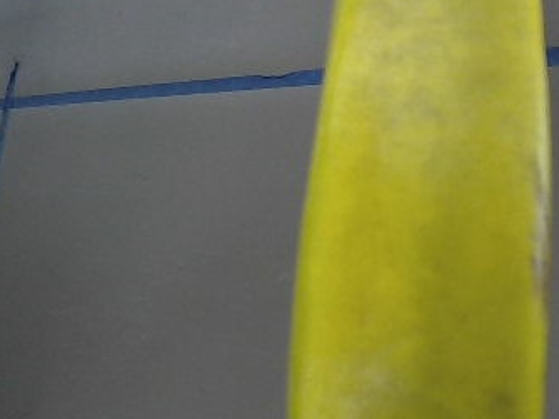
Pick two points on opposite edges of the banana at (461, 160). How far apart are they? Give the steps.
True span ≈ 3.7 cm
Endpoints: (315, 154), (548, 165)
Span in pixels = sqrt((548 - 315)^2 + (165 - 154)^2) = 233 px
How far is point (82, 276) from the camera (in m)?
0.561
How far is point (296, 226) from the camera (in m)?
0.459
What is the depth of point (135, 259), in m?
0.532
